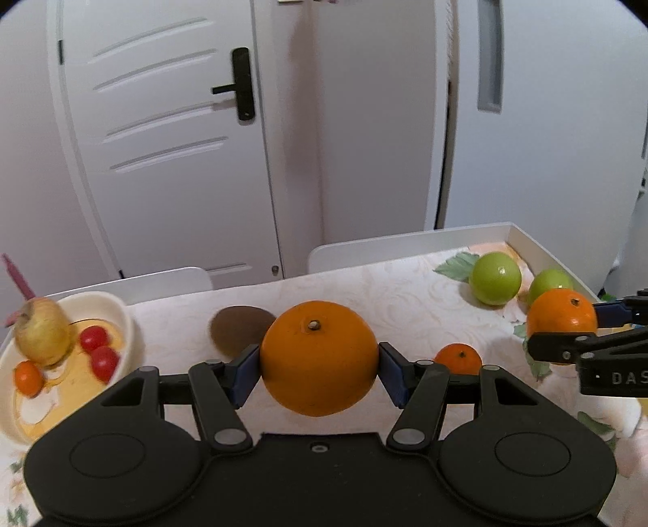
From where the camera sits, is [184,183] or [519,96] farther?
[184,183]

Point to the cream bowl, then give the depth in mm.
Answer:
[122,320], 249 mm

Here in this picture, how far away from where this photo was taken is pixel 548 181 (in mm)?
400

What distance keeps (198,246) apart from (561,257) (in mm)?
1267

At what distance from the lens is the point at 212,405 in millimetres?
73

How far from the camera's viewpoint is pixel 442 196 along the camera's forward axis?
39.5 centimetres

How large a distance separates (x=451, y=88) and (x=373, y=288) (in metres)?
0.277

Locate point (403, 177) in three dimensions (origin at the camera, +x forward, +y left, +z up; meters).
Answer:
(0.445, -0.130, 0.163)

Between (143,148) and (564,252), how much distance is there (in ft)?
4.432

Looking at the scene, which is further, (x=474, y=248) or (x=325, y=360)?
(x=474, y=248)

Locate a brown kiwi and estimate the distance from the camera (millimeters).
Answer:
[237, 328], 231 millimeters

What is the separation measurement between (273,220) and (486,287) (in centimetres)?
104.6

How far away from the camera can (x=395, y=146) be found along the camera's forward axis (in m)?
0.441

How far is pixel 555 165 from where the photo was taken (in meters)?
0.382

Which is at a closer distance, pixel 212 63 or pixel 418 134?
pixel 418 134

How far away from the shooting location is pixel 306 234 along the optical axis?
1283mm

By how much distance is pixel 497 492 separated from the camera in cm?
3.8

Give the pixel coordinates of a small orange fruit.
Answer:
(28, 377)

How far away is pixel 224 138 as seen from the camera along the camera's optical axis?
0.970 meters

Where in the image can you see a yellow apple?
[41, 337]

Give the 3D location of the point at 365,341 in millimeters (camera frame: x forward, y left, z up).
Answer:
(130, -20, -27)
